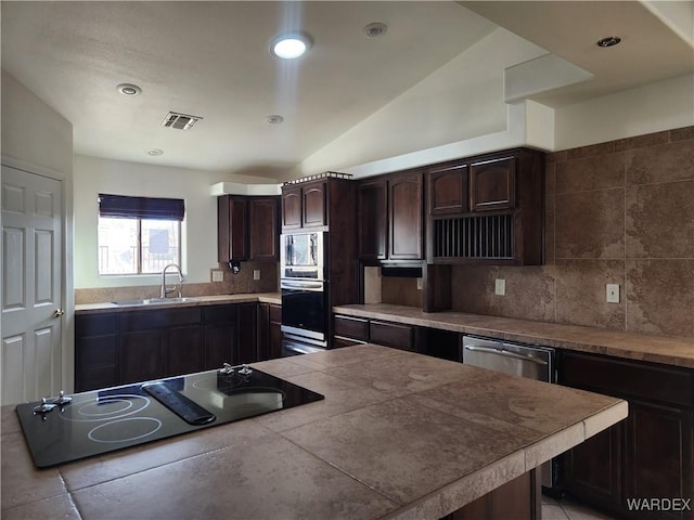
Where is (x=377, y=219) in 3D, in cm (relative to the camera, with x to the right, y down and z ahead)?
(27, -36, 399)

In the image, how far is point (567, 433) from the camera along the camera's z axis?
1.16 meters

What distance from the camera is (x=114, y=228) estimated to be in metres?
4.58

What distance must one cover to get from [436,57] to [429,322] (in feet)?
6.83

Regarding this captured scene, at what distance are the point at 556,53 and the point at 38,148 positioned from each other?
11.0 ft

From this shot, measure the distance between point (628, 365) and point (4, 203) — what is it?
367 centimetres

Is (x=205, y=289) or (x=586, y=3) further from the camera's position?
(x=205, y=289)

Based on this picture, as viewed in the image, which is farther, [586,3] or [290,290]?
[290,290]

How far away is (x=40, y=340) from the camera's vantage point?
326cm

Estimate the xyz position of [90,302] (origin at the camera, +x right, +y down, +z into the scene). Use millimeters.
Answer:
(-2487, 415, 4363)

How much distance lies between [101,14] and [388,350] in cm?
237

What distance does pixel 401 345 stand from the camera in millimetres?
3391

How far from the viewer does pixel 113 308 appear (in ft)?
13.1

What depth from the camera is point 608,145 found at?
2830mm

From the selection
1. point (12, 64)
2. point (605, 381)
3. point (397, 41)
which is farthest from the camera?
point (397, 41)

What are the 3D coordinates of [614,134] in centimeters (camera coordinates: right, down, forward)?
(167, -78, 280)

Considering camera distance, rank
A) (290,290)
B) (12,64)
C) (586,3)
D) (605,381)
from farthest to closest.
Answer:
(290,290) > (12,64) > (605,381) > (586,3)

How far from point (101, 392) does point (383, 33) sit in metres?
2.76

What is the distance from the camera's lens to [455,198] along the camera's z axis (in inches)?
131

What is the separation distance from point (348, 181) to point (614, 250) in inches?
87.8

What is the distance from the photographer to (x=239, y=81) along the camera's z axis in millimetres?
3357

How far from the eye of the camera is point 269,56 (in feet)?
10.2
